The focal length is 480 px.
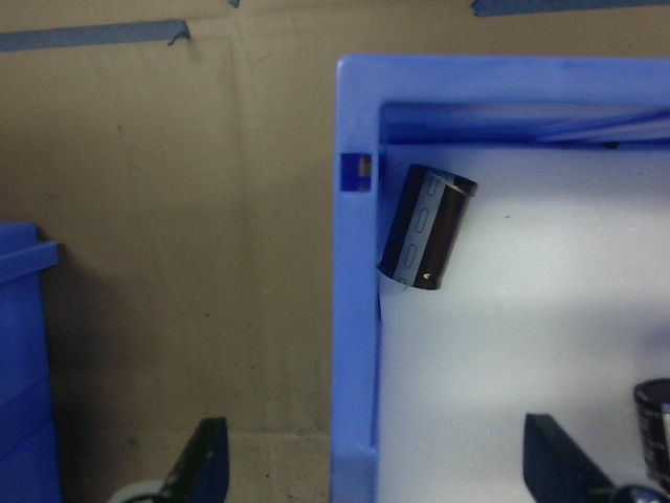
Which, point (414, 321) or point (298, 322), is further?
point (298, 322)

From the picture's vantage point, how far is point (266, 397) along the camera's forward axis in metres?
0.29

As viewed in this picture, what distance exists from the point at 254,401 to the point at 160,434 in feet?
0.22

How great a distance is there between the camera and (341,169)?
0.421ft

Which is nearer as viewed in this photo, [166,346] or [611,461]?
[611,461]

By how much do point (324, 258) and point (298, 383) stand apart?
0.255 ft

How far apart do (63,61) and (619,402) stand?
349mm

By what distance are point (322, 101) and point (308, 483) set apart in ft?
0.75

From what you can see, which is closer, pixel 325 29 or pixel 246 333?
pixel 325 29

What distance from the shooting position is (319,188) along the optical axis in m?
0.27

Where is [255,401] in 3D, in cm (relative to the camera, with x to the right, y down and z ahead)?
(-5.1, 9.2, 29.4)

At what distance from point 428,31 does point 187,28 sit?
0.13 metres

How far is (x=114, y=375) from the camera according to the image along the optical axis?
0.981ft

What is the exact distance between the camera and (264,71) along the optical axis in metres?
0.26

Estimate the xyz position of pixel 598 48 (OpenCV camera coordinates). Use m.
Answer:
(0.129, -0.100, 0.239)

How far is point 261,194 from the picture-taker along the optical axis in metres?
0.27

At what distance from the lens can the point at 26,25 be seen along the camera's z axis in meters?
0.26

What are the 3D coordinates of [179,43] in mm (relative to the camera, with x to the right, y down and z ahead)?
(-85, -111, 258)

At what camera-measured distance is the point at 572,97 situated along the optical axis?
123mm

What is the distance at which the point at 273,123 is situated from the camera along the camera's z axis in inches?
10.31

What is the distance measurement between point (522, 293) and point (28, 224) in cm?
27.7
